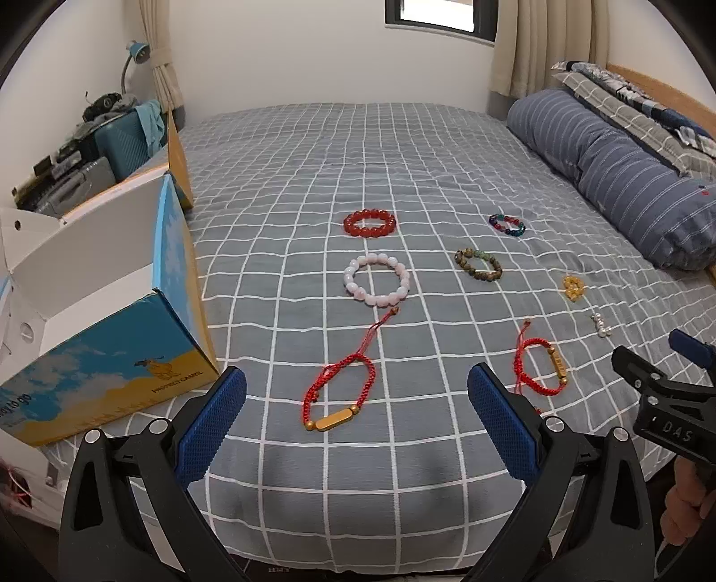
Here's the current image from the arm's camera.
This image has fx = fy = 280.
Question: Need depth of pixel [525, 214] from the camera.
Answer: 0.430 m.

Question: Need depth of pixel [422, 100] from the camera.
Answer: 0.964 m.

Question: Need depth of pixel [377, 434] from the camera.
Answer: 0.185 m.

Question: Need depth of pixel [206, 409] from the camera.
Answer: 0.076 m.

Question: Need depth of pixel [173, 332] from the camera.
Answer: 0.159 m.

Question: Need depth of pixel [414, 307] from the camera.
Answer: 0.269 m.

